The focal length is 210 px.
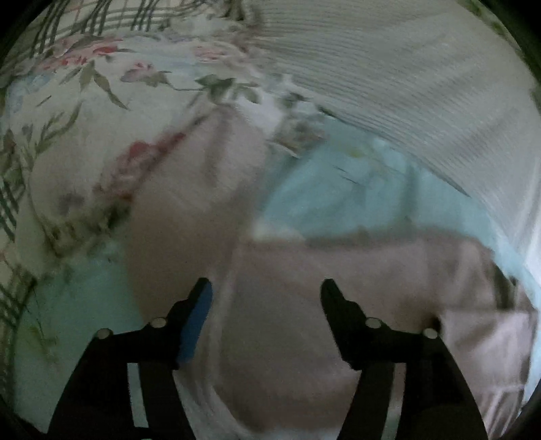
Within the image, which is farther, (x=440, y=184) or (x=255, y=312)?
(x=440, y=184)

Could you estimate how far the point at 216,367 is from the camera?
125mm

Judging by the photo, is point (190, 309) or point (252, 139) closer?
point (190, 309)

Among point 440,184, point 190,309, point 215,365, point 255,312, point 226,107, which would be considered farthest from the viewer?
point 440,184

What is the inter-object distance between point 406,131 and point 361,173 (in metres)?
0.148

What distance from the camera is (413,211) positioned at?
0.227 metres

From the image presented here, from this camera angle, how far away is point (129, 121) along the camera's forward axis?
6.05 inches

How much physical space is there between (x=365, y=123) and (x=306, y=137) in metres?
0.128

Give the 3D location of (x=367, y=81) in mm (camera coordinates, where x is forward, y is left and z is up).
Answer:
(252, -169, 242)

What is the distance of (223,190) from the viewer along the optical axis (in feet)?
0.721

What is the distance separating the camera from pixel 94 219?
163mm

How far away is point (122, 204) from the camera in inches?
7.04

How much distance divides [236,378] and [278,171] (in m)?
0.215

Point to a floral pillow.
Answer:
(101,112)

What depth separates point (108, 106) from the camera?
5.24 inches

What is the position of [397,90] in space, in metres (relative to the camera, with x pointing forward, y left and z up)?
(0.234, -0.217, 0.223)

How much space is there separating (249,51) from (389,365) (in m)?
0.424

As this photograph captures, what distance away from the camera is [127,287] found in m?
0.147
